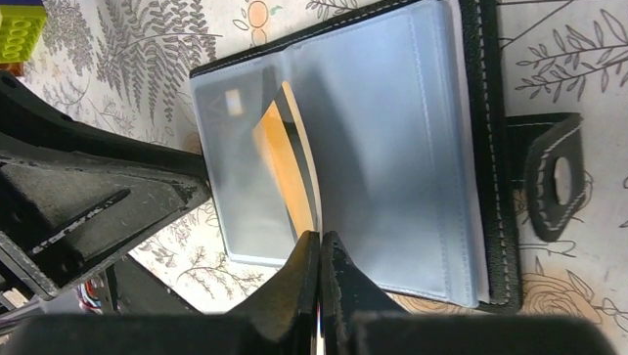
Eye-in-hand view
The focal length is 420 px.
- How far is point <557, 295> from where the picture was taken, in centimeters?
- ~12.3 centimeters
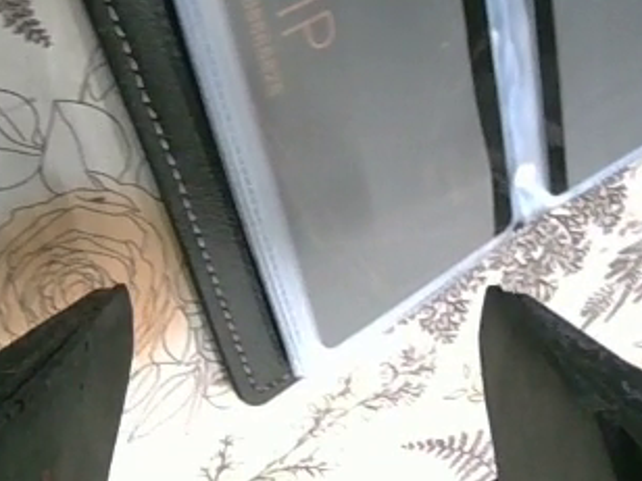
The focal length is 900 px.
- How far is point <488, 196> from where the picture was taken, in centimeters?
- ~19.1 centimeters
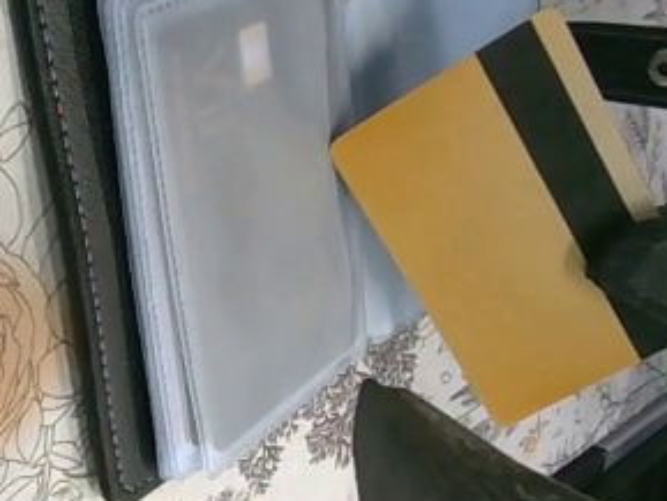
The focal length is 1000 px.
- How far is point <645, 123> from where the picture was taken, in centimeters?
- ~36.3 centimeters
